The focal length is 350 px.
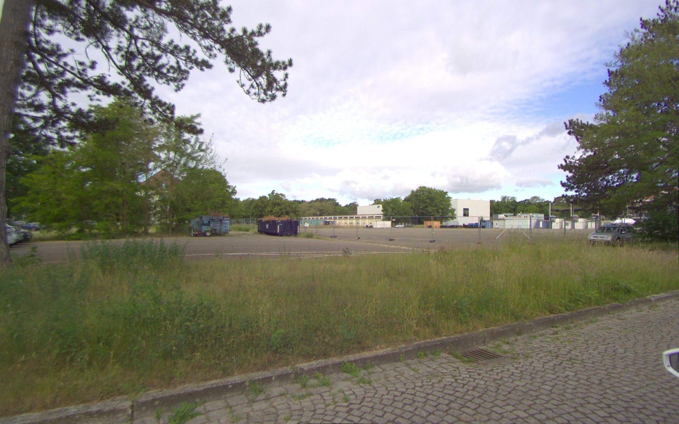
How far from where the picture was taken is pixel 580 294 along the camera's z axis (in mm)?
6911

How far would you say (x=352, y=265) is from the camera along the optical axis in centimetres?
871

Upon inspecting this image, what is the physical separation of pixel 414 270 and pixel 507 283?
2143 mm

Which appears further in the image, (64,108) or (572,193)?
(572,193)

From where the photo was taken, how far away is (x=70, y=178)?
23321 millimetres

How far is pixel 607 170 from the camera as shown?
29468 millimetres

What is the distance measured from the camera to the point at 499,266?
25.0 ft

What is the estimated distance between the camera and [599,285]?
732cm

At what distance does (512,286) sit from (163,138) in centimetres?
2796

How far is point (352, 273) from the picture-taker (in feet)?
25.3

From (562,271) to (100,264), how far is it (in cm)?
953

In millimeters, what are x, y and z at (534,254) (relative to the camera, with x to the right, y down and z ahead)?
(5212, 1051, 9423)

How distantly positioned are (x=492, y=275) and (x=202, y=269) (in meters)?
6.27

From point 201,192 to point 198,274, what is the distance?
22.4m

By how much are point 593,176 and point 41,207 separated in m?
40.9

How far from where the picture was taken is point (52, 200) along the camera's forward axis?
23.3 metres

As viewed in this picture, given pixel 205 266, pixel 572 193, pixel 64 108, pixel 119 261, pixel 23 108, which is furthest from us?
pixel 572 193

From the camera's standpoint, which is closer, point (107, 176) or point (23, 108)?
point (23, 108)

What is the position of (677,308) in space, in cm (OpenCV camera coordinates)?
(623, 168, 648)

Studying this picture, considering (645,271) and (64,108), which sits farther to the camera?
(64,108)

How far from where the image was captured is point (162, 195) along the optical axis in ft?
95.7

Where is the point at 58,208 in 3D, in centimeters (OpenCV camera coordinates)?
(-1979, -37, 2430)

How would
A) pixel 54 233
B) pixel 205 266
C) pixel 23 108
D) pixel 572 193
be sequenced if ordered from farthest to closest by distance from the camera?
pixel 572 193, pixel 54 233, pixel 23 108, pixel 205 266
